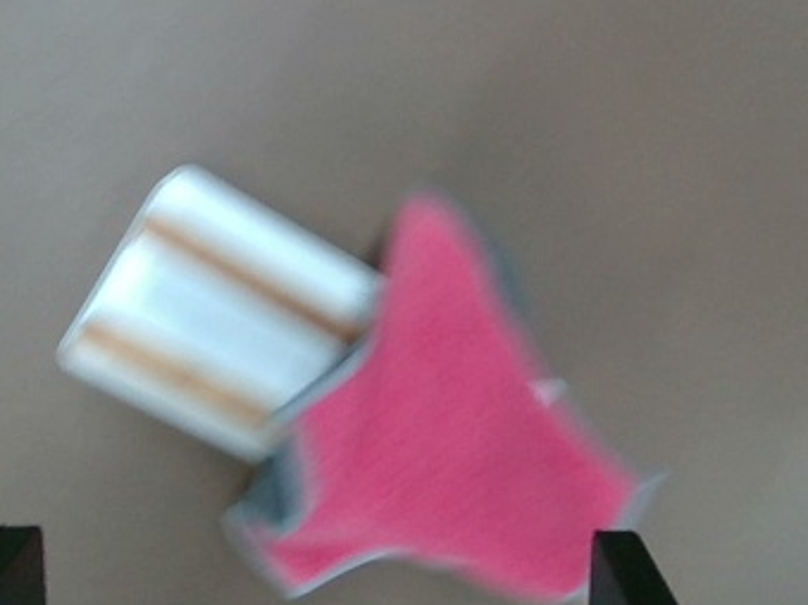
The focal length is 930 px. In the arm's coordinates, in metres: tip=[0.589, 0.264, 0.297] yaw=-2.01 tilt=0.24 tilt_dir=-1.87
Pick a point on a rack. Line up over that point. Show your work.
Rack: at (218, 306)
Spot straight below the gripper: (221, 295)
Error right in the image ≈ -0.002 m
Error up in the image ≈ -0.005 m
Image right, in the arm's axes = (cos(yaw), sin(yaw)) = (cos(-2.01), sin(-2.01)) = (-0.425, -0.905)
Image up, in the arm's axes = (-sin(yaw), cos(yaw)) = (0.905, -0.425)
Move = error right × image right + error up × image up = -0.002 × (-0.425, -0.905) + (-0.005) × (0.905, -0.425) = (-0.004, 0.004) m
New position = tip + move = (0.589, 0.264) + (-0.004, 0.004) = (0.585, 0.268) m
Length of the move = √((-0.004)² + 0.004²) = 0.006 m
Lined up to begin with (within 0.02 m)? 0.006 < 0.02, so yes
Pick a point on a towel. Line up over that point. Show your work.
Towel: at (442, 439)
Spot straight below the gripper: (221, 295)
Error right in the image ≈ 0.086 m
Error up in the image ≈ -0.054 m
Image right, in the arm's axes = (cos(yaw), sin(yaw)) = (cos(-2.01), sin(-2.01)) = (-0.425, -0.905)
Image up, in the arm's axes = (-sin(yaw), cos(yaw)) = (0.905, -0.425)
Move = error right × image right + error up × image up = 0.086 × (-0.425, -0.905) + (-0.054) × (0.905, -0.425) = (-0.085, -0.055) m
New position = tip + move = (0.589, 0.264) + (-0.085, -0.055) = (0.504, 0.209) m
Length of the move = √((-0.085)² + (-0.055)²) = 0.101 m
Lined up to begin with (within 0.02 m)? 0.101 ≥ 0.02, so no
